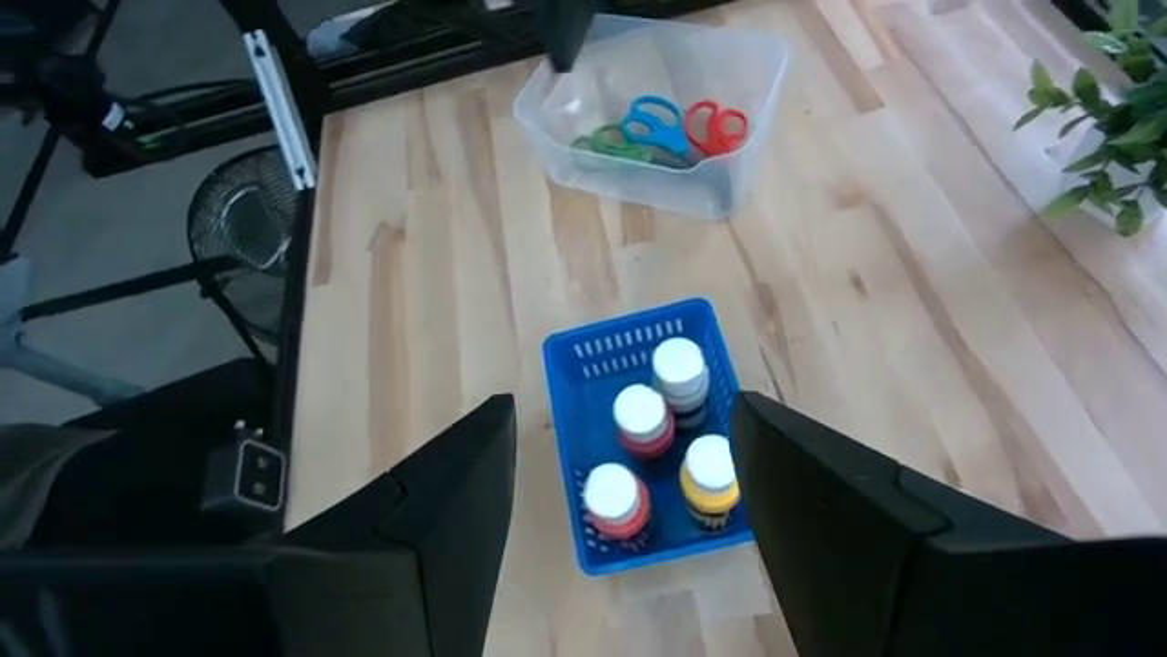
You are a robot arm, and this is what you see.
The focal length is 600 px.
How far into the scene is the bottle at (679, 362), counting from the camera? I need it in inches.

Approx. 12.6 in.

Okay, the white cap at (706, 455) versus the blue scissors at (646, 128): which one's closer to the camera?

The white cap.

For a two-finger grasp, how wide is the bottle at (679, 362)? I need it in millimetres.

Approx. 30 mm.

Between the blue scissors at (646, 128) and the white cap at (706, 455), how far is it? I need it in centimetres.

Approx. 35.1 cm.

